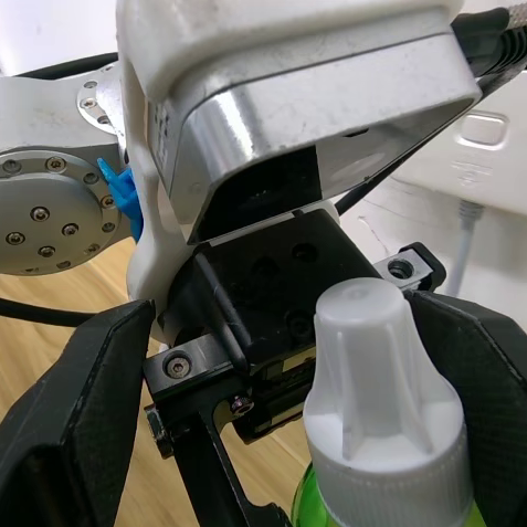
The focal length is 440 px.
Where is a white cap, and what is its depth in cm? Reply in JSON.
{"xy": [377, 375], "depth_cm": 6.8}
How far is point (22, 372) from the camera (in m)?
0.328
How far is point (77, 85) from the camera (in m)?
0.144
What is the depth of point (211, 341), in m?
0.101
